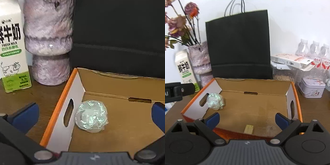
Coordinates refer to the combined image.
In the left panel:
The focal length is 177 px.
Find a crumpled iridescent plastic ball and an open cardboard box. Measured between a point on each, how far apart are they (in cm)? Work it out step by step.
Crumpled iridescent plastic ball: at (91, 116), depth ≈ 30.2 cm
Open cardboard box: at (62, 106), depth ≈ 29.8 cm
Gap in the image plane ≈ 5.5 cm
Depth gap = 30.2 - 29.8 = 0.4 cm
Total distance = √(gap in the image plane² + depth gap²) = √(5.5² + 0.4²) = 5.5 cm
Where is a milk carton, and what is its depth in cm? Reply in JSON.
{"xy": [10, 44], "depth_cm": 36.3}
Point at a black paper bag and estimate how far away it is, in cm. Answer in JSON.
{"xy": [134, 16], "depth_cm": 35.1}
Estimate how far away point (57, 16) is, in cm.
36.3
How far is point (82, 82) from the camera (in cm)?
42.0
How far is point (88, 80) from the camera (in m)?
0.414
